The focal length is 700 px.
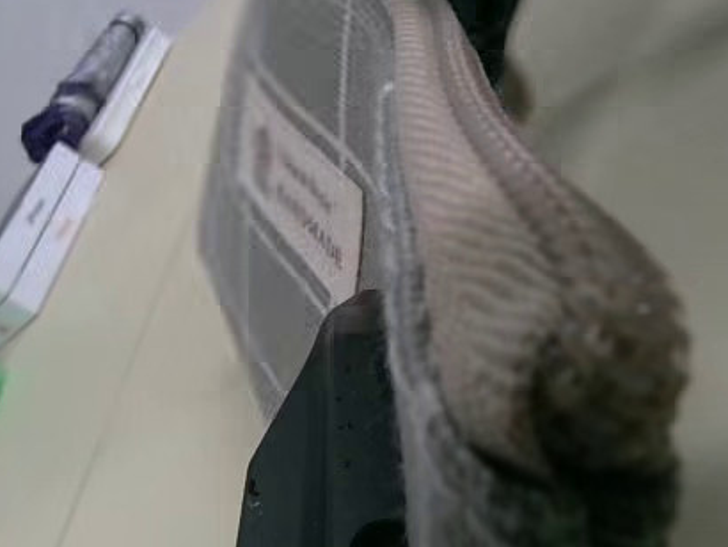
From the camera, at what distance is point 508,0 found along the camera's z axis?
0.440ft

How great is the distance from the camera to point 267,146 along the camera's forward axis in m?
0.15

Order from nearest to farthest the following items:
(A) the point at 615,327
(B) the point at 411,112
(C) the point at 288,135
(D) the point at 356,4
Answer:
(A) the point at 615,327 < (B) the point at 411,112 < (D) the point at 356,4 < (C) the point at 288,135

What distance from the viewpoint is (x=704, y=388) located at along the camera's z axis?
106 millimetres

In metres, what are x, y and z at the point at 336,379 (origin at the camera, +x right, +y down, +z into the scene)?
(-0.003, 0.011, 0.072)

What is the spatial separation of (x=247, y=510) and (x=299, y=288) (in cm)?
7.5

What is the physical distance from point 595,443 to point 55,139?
65.5 centimetres

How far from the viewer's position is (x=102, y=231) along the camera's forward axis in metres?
0.52

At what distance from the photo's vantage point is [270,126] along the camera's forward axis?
0.495ft

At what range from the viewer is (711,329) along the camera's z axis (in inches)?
4.36

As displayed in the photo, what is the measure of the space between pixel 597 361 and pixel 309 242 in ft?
0.30

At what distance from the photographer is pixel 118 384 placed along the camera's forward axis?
1.095ft

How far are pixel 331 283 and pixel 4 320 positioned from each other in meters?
0.49

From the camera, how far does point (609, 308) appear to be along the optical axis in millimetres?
51

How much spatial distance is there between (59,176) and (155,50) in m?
0.21

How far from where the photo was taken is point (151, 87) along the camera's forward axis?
2.294ft

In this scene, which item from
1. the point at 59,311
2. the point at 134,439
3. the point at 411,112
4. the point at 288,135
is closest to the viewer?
the point at 411,112

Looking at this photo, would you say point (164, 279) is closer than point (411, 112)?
No

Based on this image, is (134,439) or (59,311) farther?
(59,311)

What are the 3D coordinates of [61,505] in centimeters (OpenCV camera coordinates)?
(-13.4, 10.3, 30.8)

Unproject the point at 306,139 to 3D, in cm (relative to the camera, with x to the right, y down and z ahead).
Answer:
(-1.1, -2.6, 13.5)

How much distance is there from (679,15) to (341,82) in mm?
91

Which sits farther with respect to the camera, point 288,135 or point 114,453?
point 114,453
